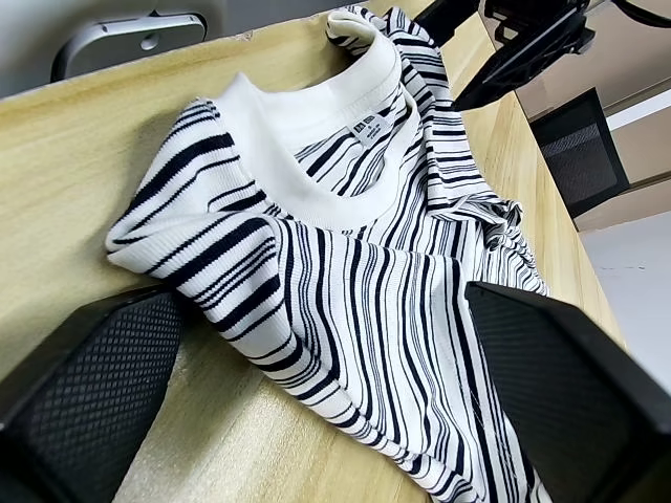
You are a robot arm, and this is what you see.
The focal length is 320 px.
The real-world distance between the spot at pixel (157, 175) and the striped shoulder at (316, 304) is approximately 6 cm.
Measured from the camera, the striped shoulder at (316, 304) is 11 cm away.
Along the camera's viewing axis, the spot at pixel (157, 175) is 8 cm out.
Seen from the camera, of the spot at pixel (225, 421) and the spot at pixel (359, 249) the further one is the spot at pixel (359, 249).
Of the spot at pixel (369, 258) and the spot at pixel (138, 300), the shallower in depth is the spot at pixel (138, 300).
